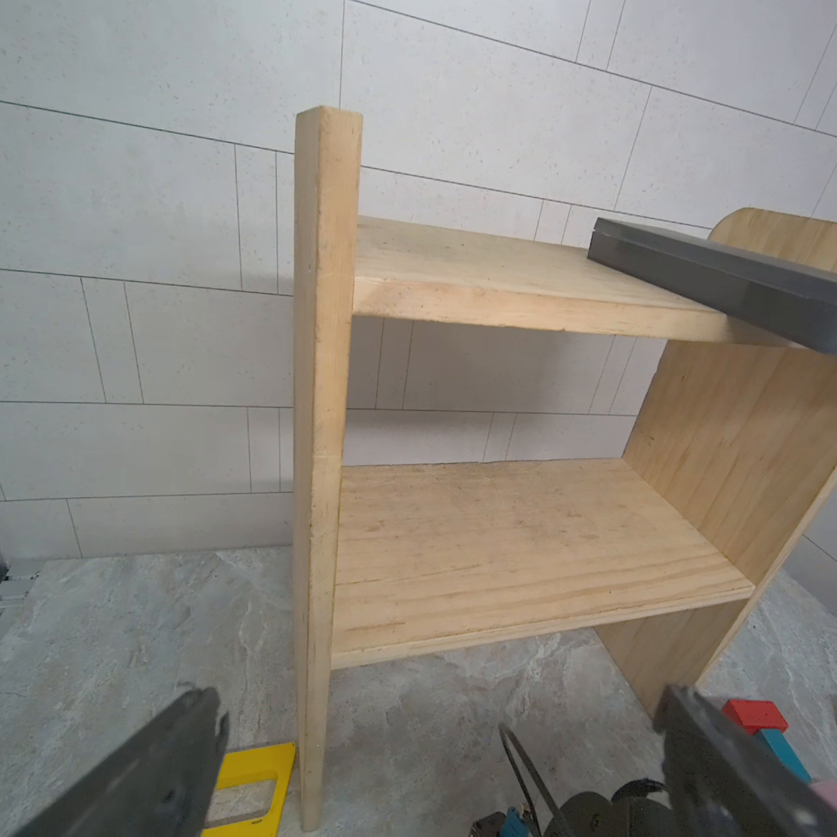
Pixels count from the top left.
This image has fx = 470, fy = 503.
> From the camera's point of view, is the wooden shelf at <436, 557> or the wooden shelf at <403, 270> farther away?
I think the wooden shelf at <436, 557>.
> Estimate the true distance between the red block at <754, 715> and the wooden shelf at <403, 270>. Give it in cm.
Estimated: 61.2 centimeters.
